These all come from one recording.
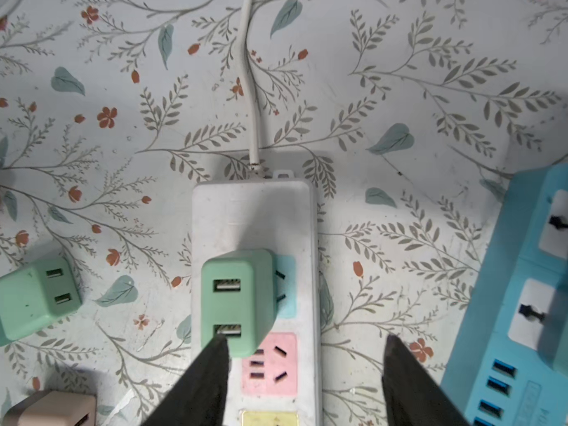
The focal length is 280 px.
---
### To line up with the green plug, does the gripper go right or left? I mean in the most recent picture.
left

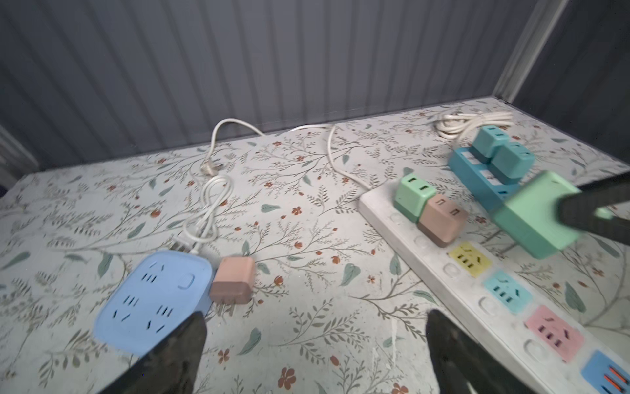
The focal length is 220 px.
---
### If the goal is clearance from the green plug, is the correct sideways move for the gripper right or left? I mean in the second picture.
left

